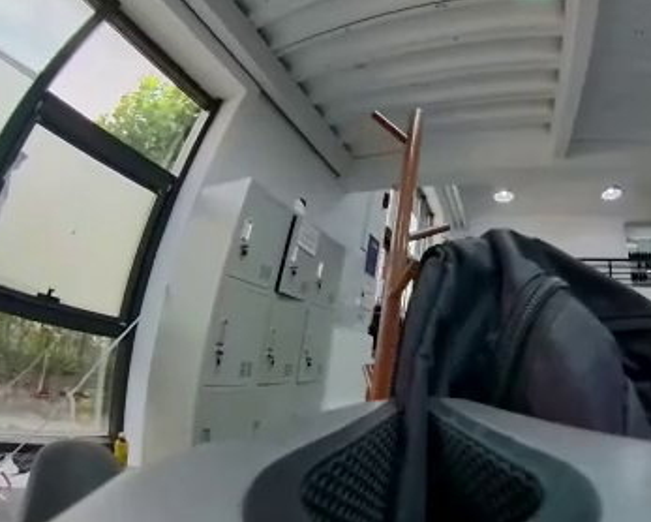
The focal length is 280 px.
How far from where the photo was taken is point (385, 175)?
2457 mm

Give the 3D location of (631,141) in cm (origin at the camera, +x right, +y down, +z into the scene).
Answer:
(230.3, -100.0, 127.0)

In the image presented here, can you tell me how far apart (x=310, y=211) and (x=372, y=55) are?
4.106 feet

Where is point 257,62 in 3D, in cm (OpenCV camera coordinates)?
(-48.1, -120.3, 161.1)

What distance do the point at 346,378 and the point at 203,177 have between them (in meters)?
1.58

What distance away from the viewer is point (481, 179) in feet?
6.59

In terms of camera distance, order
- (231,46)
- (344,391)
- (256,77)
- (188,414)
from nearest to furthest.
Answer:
(188,414) < (231,46) < (256,77) < (344,391)

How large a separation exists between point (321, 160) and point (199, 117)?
1.03 metres

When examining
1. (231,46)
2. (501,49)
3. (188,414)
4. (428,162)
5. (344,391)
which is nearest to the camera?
(188,414)

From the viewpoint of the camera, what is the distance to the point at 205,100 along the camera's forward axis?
177.6 centimetres

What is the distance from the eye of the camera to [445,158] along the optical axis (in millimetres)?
2079

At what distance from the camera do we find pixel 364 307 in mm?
3240

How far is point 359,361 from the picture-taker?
7.012 feet

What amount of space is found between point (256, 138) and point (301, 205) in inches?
24.39

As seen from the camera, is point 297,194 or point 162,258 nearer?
point 162,258

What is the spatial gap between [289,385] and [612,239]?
285.95 inches

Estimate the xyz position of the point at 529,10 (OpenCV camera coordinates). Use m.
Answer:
(0.939, -1.347, 0.914)

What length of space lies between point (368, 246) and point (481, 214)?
4.39 m

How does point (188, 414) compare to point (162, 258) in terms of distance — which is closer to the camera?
point (188, 414)

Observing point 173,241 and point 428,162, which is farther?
point 428,162

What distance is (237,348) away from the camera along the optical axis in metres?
1.26

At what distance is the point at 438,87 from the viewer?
5.378ft

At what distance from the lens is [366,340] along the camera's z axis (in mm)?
2240
